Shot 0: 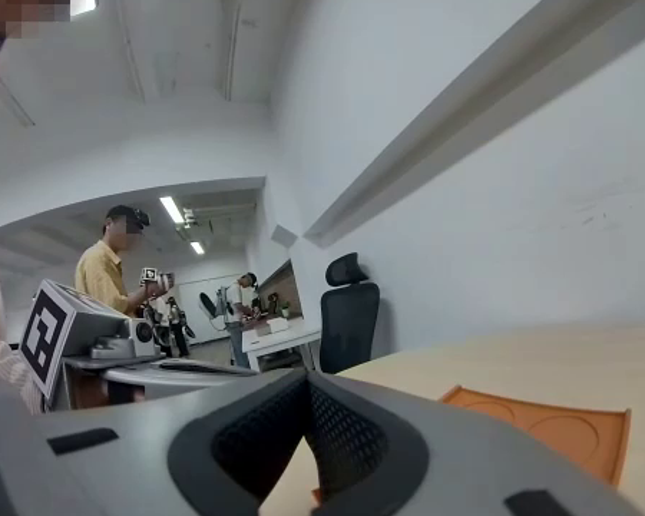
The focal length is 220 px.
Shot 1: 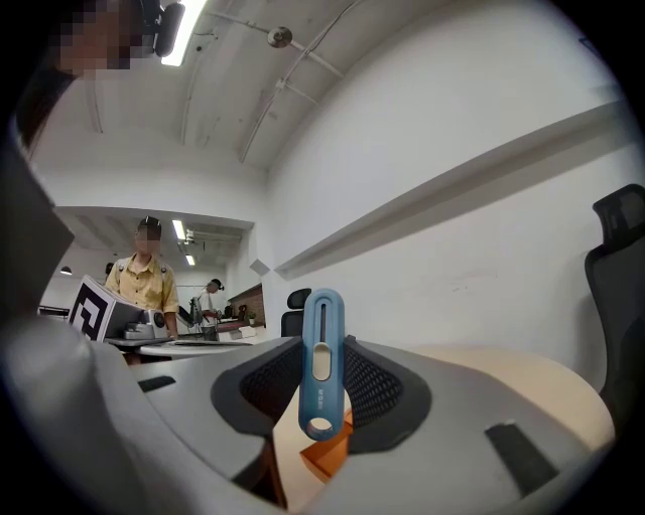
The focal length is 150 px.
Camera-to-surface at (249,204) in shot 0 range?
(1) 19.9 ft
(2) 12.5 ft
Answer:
2
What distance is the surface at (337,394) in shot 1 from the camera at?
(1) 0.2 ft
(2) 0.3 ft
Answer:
2
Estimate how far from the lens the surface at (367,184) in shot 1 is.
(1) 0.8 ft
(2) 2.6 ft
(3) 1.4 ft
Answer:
2
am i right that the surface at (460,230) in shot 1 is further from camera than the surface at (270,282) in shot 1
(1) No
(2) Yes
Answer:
1
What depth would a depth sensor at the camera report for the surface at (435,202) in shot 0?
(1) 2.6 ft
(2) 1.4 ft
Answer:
1
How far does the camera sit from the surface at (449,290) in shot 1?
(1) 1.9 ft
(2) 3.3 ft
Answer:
1
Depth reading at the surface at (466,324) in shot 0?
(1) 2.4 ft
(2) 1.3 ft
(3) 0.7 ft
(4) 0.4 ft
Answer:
1
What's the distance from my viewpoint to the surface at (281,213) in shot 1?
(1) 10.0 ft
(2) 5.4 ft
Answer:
2
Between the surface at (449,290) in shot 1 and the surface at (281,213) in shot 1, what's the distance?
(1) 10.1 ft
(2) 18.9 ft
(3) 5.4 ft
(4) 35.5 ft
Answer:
3
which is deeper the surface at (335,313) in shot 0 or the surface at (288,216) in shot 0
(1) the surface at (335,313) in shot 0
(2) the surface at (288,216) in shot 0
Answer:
2
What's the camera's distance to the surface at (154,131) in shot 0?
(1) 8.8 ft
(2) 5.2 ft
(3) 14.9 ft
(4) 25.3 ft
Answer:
2
